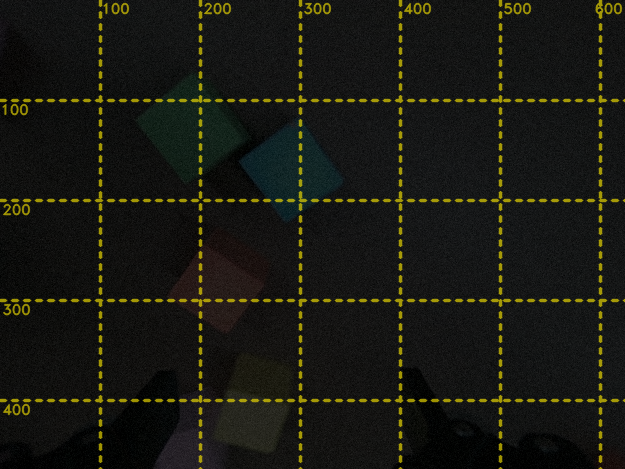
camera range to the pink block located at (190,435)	0.356 meters
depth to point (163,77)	0.328 meters
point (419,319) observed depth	0.396 meters
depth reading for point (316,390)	0.418 meters
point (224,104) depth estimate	0.314 meters
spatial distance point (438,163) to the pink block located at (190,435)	0.347 meters
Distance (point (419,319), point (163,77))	0.339 meters
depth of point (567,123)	0.344 meters
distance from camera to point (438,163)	0.353 meters
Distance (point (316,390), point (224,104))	0.310 meters
